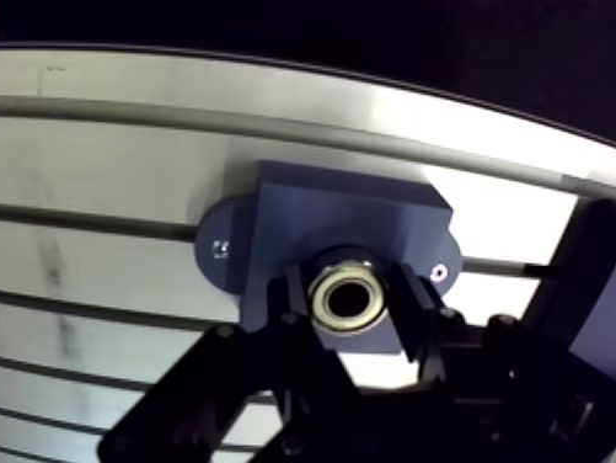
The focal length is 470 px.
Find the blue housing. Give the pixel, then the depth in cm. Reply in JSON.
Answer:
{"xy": [337, 216], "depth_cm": 17.2}

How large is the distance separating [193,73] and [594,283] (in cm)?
20.9

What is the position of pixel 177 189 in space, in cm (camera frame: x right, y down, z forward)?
(-5.3, -1.7, 18.7)

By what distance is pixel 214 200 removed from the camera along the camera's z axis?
191 millimetres

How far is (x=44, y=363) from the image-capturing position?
22.5 cm

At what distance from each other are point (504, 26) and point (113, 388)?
266mm

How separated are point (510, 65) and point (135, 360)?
0.228 m

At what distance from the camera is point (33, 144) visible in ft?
0.554

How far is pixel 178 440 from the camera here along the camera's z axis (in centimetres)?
9.0

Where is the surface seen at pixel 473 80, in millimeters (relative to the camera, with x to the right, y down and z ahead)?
(70, -62, 181)

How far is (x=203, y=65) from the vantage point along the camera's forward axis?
0.164 m

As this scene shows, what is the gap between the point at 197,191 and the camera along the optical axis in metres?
0.188

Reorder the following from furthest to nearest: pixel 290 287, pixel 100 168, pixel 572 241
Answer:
pixel 572 241 > pixel 100 168 > pixel 290 287

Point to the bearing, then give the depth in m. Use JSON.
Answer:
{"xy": [344, 299], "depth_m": 0.179}

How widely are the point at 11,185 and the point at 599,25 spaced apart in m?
0.273

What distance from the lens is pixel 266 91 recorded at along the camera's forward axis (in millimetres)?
172

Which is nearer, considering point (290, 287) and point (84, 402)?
point (290, 287)

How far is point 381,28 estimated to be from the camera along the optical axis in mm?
167

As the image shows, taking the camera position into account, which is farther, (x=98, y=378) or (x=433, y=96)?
(x=98, y=378)
